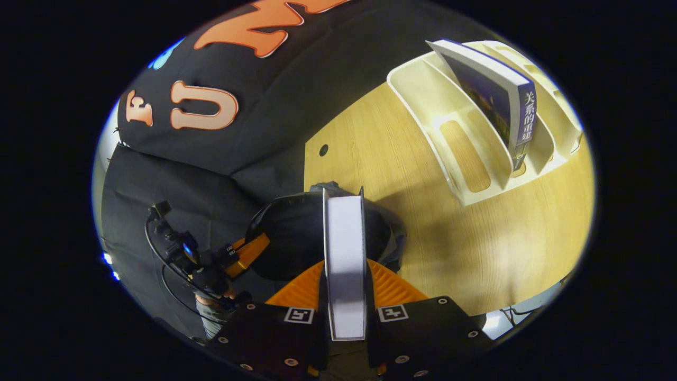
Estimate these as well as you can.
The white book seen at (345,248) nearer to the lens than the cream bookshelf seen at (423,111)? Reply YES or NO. YES
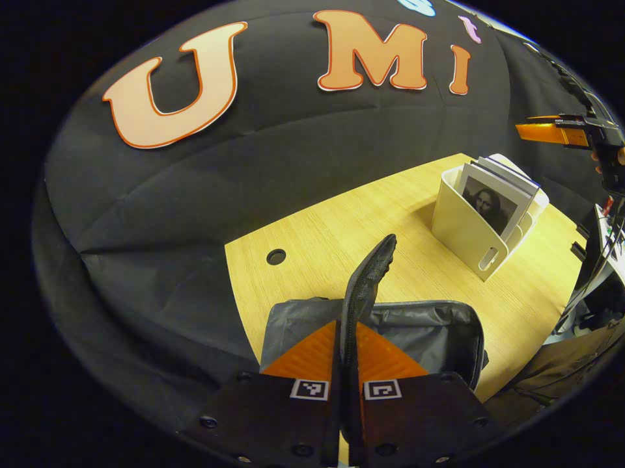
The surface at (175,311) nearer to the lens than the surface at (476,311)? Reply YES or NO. NO
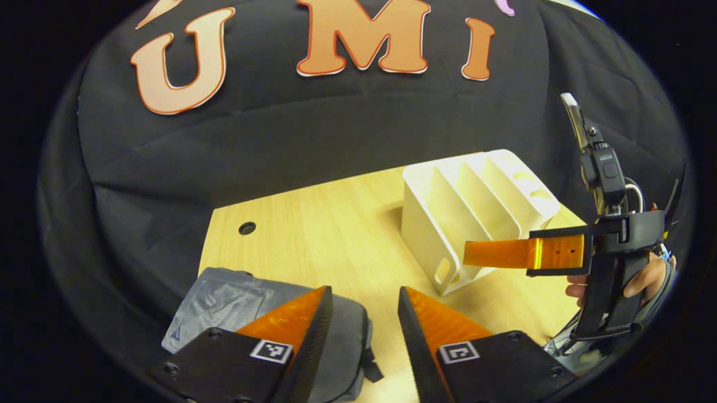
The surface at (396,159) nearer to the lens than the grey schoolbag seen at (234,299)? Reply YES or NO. NO
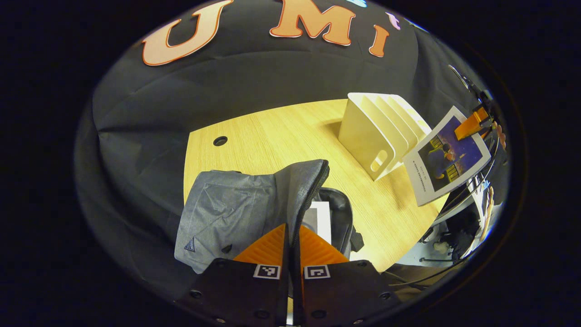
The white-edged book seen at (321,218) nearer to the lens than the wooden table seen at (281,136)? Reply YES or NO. YES
